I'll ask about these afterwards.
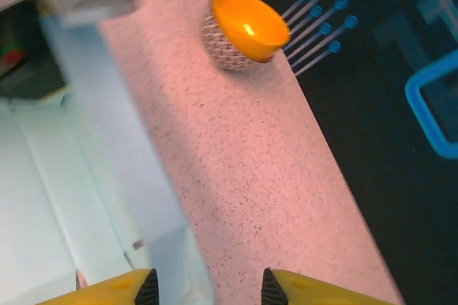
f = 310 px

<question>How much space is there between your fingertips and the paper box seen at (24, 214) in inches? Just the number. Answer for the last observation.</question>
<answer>7.7</answer>
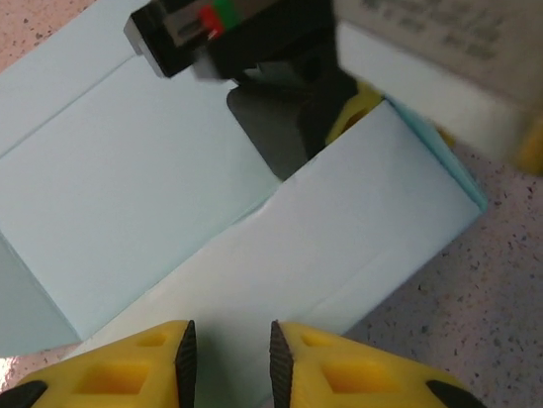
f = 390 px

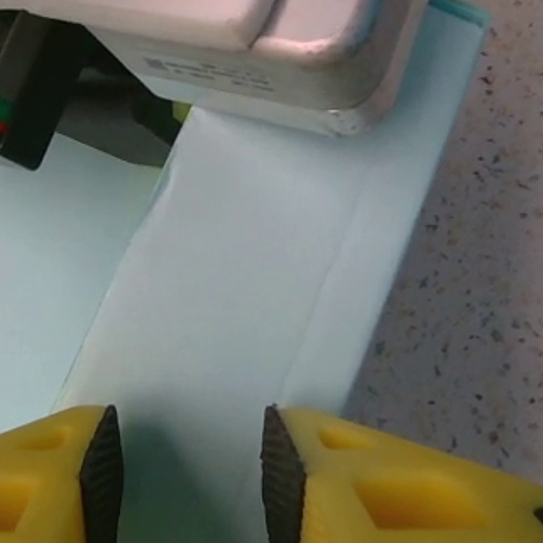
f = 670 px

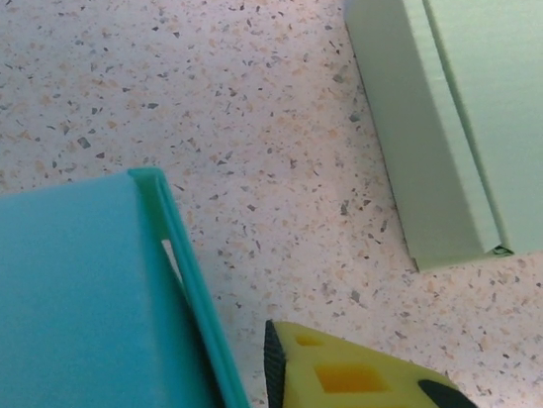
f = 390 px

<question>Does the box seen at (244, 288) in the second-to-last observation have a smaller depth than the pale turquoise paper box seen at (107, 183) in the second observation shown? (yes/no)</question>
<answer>yes</answer>
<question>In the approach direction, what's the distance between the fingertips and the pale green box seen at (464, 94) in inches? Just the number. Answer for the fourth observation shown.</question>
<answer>1.8</answer>
